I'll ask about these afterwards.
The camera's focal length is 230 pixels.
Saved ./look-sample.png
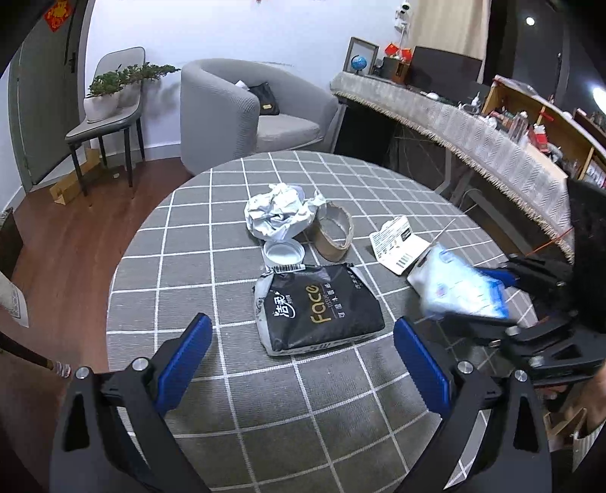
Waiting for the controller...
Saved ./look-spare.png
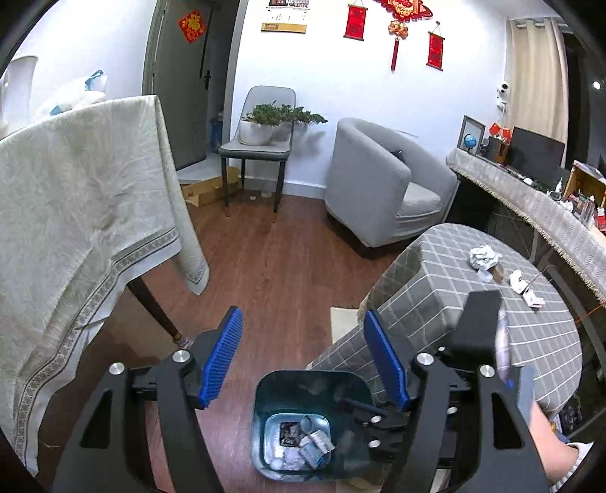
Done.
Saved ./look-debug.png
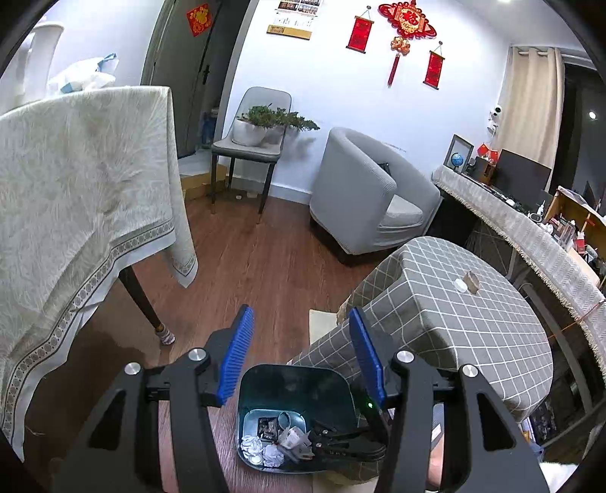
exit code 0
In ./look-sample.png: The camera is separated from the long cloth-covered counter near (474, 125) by sixty-one centimetres.
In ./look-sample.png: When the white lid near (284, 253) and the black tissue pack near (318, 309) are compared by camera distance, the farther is the white lid.
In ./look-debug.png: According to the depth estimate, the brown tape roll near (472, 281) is thirty-eight centimetres from the camera.
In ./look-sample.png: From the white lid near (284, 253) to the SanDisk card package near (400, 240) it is twelve centimetres.
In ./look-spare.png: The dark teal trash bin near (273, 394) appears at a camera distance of forty-seven centimetres.
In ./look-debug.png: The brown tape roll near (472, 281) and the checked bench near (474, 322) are twelve centimetres apart.
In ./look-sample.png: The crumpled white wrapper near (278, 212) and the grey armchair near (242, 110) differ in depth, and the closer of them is the crumpled white wrapper.
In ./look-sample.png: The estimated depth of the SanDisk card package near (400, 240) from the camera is twenty-three centimetres.
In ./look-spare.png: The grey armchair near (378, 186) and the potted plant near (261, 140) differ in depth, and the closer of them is the grey armchair.
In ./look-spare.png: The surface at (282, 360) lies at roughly seventy-one centimetres from the camera.
